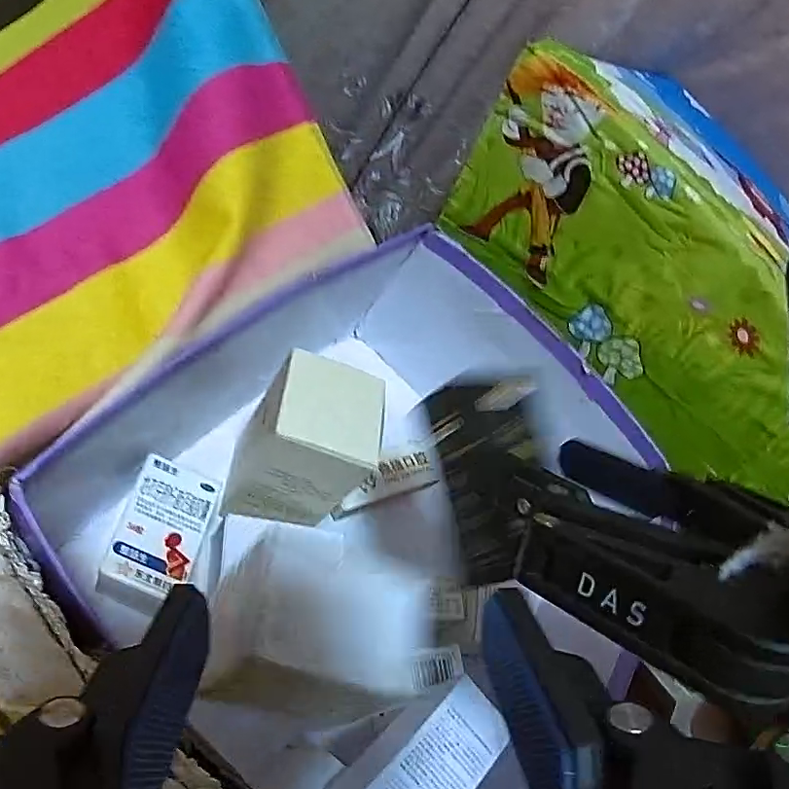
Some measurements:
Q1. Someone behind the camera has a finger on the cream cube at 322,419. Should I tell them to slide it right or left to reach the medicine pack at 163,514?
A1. left

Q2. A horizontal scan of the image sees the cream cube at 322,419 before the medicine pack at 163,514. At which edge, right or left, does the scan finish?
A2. left

